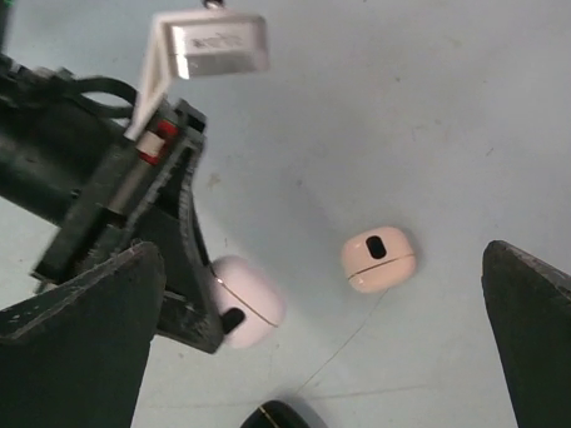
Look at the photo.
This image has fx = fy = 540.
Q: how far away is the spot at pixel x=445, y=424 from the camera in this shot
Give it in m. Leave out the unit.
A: 0.375
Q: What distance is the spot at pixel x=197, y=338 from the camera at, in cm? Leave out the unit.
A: 29.1
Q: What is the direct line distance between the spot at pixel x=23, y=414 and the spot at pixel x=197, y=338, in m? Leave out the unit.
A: 0.208
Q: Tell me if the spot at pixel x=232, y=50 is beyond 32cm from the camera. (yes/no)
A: No
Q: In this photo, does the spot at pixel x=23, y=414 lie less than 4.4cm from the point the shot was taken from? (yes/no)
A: No
